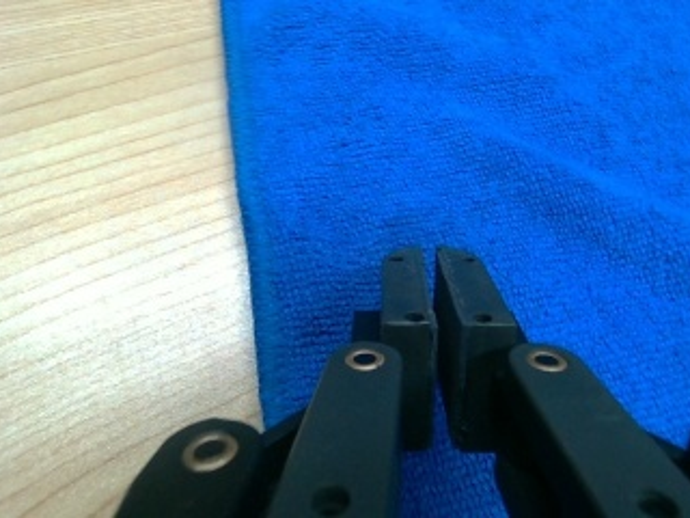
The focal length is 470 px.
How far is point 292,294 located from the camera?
0.125m

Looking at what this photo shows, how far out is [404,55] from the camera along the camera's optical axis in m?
0.178

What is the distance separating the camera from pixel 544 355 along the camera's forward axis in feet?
0.227

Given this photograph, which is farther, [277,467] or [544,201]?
[544,201]

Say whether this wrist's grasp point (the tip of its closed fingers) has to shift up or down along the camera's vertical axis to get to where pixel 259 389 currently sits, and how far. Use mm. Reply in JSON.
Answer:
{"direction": "down", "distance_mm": 27}

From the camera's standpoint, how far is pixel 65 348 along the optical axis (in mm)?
126

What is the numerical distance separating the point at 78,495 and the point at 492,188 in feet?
0.482

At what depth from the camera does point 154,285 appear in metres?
0.135

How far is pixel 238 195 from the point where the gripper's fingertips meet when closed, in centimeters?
6.3

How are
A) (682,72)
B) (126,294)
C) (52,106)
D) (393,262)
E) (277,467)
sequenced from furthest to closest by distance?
1. (682,72)
2. (52,106)
3. (126,294)
4. (393,262)
5. (277,467)

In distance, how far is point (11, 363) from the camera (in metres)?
0.123

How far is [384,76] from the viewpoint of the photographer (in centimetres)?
17.5

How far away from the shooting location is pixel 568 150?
171 mm

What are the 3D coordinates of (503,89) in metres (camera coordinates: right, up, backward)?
(0.062, 0.066, -0.177)

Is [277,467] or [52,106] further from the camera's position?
[52,106]

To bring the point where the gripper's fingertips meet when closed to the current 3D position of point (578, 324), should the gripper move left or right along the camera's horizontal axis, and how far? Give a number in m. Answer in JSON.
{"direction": "right", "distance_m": 0.056}

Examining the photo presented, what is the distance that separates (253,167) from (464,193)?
7.1 cm

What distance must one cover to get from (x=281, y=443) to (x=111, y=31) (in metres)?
0.168

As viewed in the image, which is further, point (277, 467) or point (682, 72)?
point (682, 72)

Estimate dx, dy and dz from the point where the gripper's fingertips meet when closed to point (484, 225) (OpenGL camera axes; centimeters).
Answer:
(2.9, 1.3, -4.6)

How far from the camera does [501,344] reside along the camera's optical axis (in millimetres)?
75

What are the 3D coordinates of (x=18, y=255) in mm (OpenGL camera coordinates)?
(-89, 1, -135)

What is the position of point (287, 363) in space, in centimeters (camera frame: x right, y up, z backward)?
(-1.3, -2.5, -11.4)

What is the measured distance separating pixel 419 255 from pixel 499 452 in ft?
0.146

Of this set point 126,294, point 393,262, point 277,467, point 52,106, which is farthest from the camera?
point 52,106

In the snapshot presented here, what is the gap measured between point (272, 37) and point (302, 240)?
0.279ft

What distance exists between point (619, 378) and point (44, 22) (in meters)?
0.225
